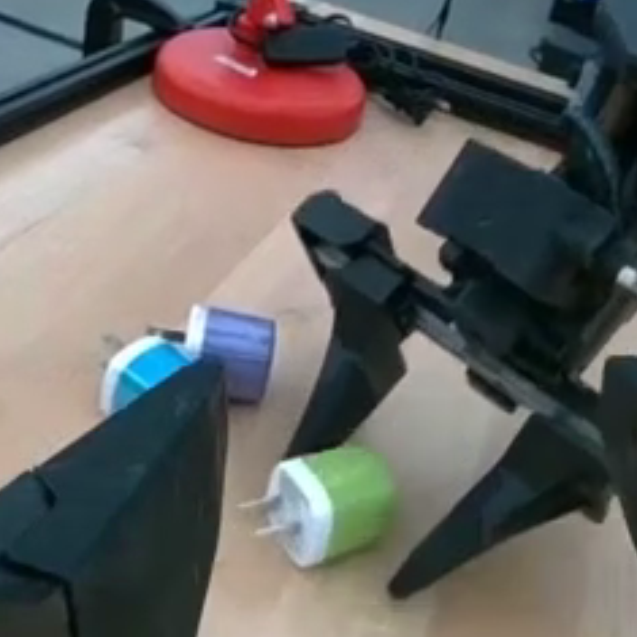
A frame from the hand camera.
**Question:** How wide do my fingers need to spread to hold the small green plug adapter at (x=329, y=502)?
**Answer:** 4.4 centimeters.

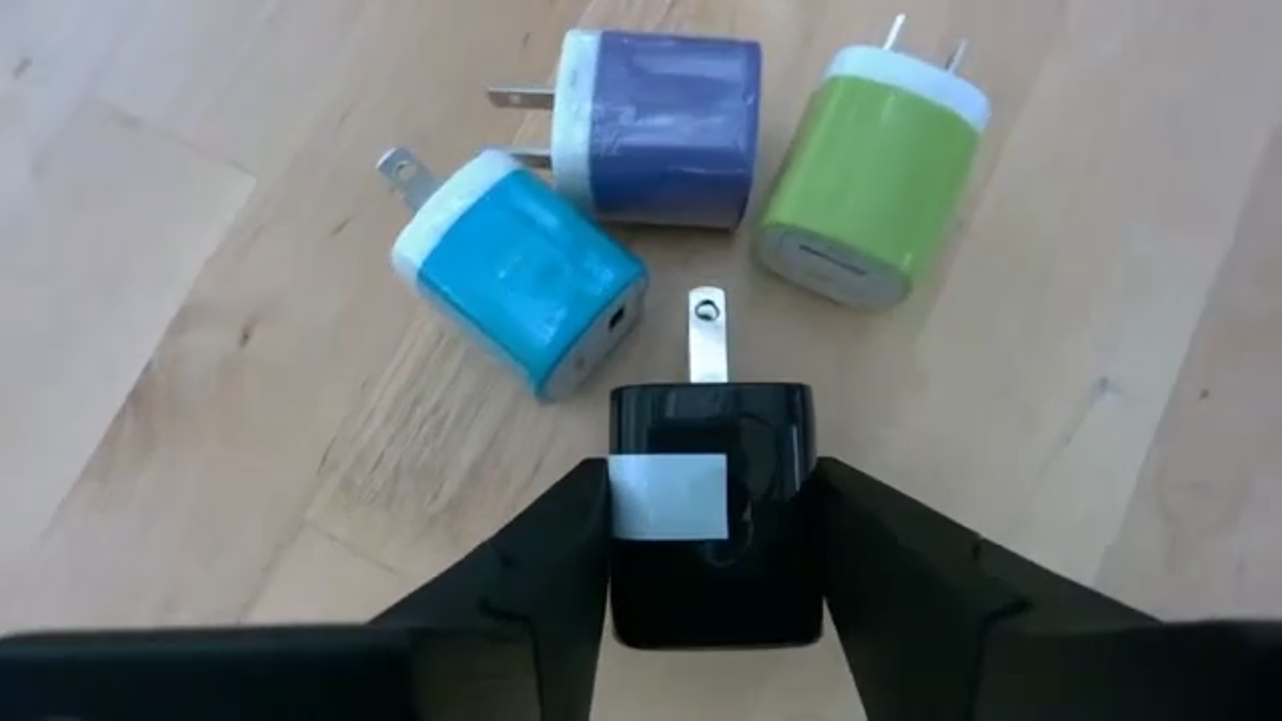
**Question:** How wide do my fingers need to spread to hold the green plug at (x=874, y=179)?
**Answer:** 2.9 centimeters.

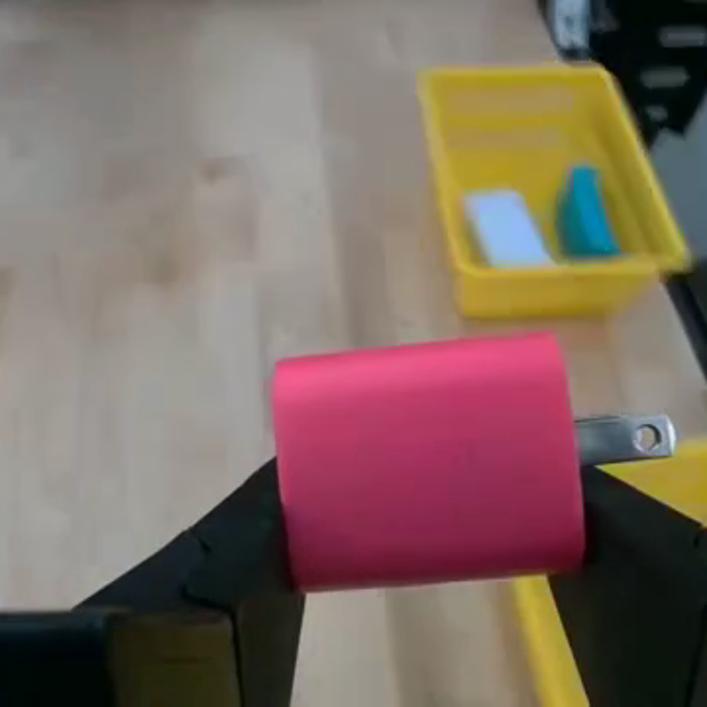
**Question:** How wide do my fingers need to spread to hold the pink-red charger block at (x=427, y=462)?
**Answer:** 3.9 centimeters.

